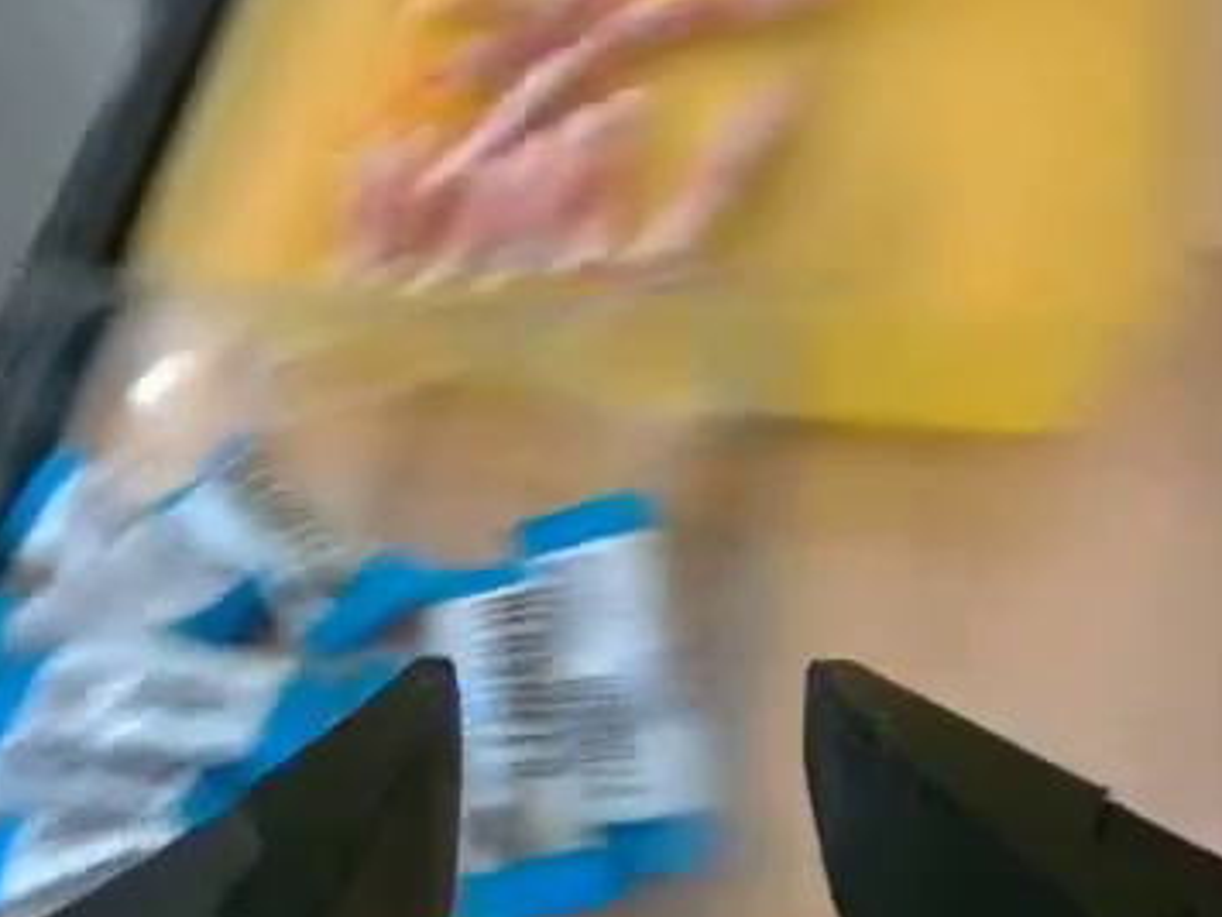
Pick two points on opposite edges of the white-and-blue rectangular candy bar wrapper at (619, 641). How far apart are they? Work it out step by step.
Real size: about 9.4 cm
Edges: (581, 506), (685, 872)
Size in the image = sqrt((685 - 581)^2 + (872 - 506)^2) = 380 px
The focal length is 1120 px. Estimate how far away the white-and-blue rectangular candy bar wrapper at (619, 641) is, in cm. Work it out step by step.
Distance = focal length * real size / size in the image = 1120 * 9.4 / 380 = 27.7 cm
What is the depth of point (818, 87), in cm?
32.8
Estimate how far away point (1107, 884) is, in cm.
6.3
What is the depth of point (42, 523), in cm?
33.4
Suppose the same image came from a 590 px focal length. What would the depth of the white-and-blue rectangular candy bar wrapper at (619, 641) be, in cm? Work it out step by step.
Distance = focal length * real size / size in the image = 590 * 9.4 / 380 = 14.6 cm
